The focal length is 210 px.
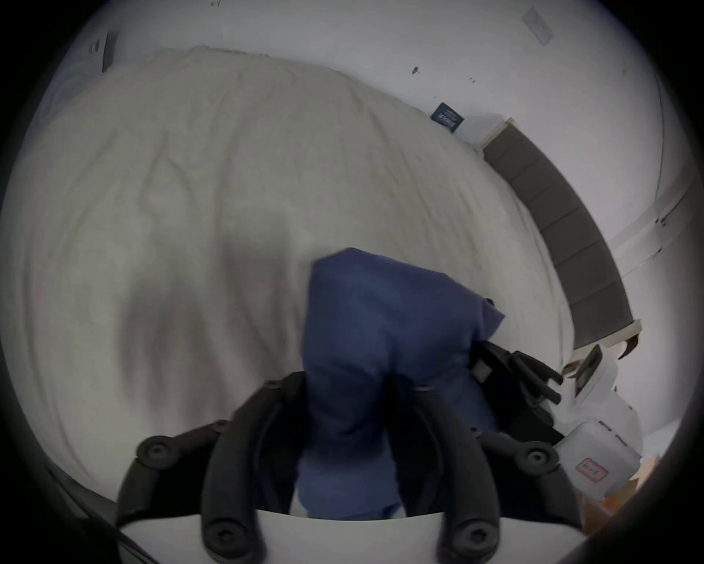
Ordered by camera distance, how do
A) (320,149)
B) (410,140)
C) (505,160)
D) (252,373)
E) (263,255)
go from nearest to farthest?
(252,373) → (263,255) → (320,149) → (410,140) → (505,160)

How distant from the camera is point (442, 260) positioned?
22.5 centimetres

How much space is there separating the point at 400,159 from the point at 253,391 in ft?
1.112

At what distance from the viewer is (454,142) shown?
0.653 meters

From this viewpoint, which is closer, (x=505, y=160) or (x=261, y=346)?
(x=261, y=346)

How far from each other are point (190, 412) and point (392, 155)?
0.361 m

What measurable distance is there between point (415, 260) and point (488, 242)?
236mm

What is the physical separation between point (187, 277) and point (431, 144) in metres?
0.564

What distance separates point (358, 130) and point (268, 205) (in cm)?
22.8

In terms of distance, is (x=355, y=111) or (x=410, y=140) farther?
(x=410, y=140)

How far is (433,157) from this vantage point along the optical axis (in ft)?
1.228

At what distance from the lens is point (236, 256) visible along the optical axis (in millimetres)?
119

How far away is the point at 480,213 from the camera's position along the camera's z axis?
0.368m

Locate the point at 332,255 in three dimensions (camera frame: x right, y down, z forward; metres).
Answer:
(-0.014, -0.019, 0.146)

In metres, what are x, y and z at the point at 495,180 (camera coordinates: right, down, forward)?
(0.587, -0.422, 0.661)

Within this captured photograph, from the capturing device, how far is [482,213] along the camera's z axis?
1.228ft

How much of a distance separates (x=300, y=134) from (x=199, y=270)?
0.195m

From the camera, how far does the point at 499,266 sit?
1.039 ft

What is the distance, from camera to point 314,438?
8.9 centimetres

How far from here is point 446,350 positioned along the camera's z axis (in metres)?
0.142

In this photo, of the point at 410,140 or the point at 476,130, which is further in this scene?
the point at 476,130

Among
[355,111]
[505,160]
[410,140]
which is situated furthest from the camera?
[505,160]

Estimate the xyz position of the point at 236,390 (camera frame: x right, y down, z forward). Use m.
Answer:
(-0.061, 0.057, 0.091)
